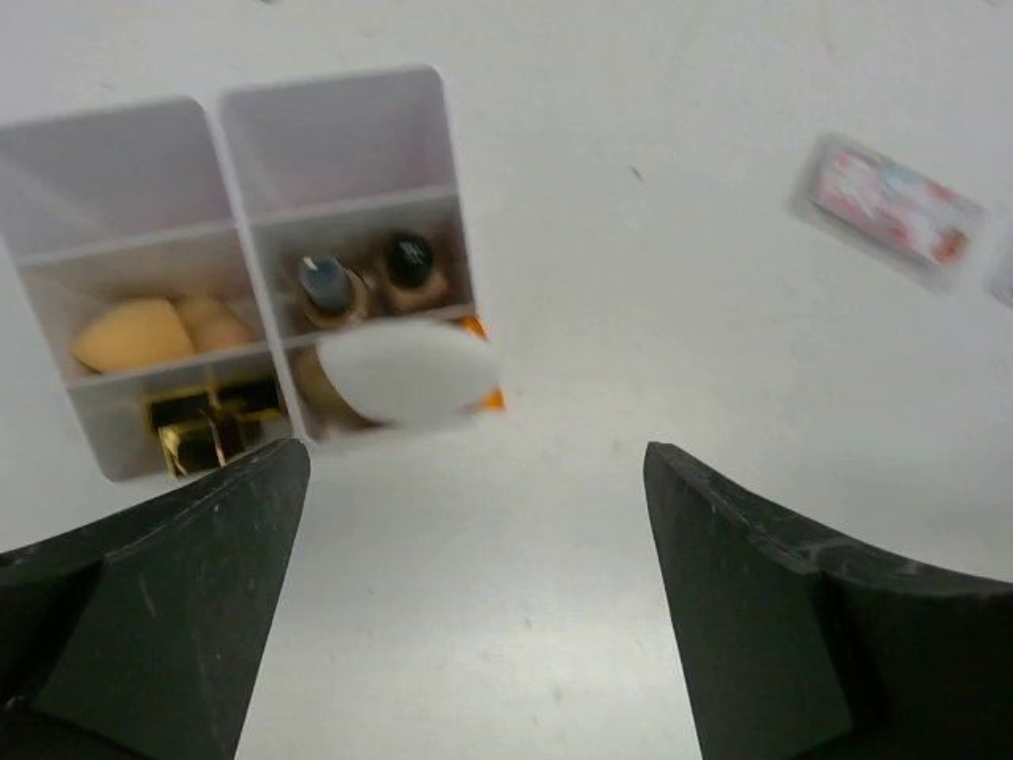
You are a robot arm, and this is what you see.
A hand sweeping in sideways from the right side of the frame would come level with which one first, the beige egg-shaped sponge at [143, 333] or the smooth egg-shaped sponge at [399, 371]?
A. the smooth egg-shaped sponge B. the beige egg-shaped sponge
A.

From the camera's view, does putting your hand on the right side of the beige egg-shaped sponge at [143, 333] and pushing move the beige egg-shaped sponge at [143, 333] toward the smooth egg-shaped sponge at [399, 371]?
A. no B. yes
A.

